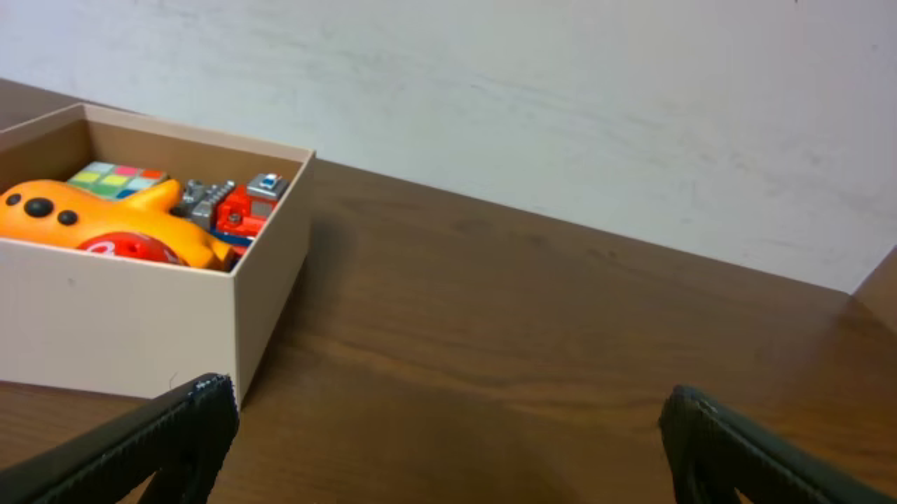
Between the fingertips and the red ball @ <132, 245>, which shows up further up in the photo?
the red ball @ <132, 245>
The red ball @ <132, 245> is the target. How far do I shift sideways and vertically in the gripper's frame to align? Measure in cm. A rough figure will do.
left: 18 cm / down: 3 cm
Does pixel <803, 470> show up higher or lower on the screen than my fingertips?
lower
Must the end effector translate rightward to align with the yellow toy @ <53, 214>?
nope
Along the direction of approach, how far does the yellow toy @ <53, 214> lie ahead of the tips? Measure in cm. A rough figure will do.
about 18 cm
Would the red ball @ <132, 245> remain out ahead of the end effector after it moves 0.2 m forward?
nope
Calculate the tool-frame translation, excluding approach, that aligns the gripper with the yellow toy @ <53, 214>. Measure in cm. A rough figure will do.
left: 23 cm / down: 2 cm
